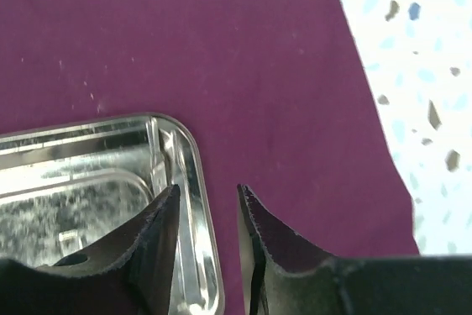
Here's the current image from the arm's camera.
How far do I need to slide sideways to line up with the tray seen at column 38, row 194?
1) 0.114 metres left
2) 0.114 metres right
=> 1
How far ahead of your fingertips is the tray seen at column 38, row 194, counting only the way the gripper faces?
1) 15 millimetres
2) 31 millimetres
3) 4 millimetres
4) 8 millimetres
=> 2
